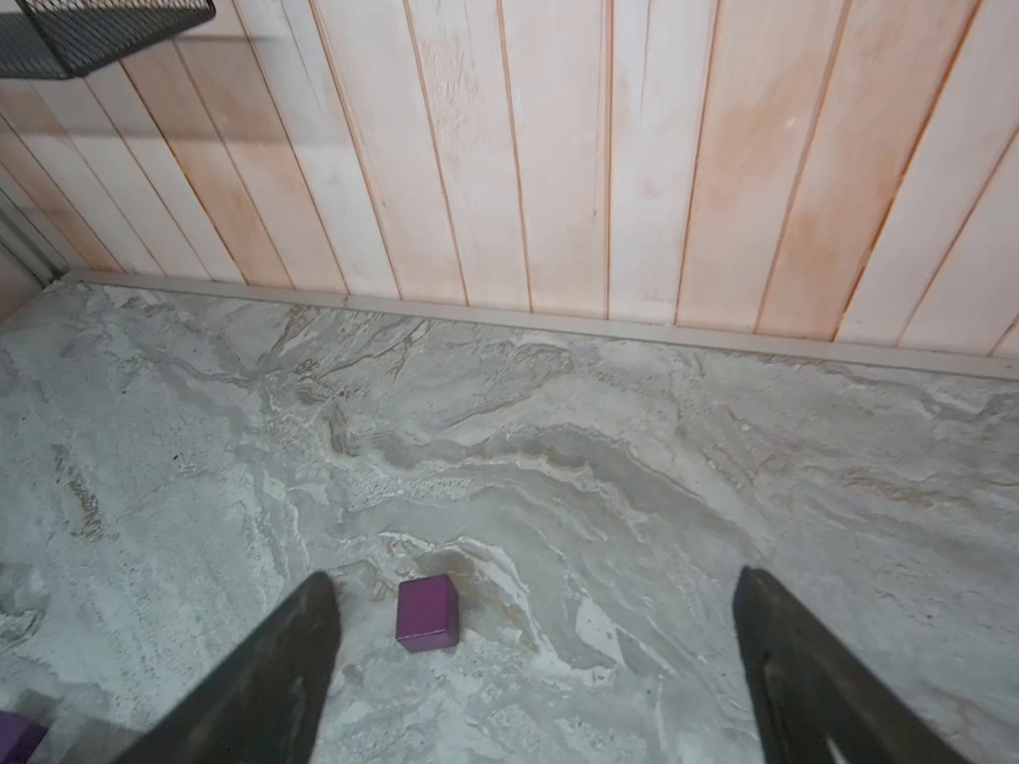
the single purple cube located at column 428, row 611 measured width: 36 millimeters
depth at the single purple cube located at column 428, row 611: 280 millimeters
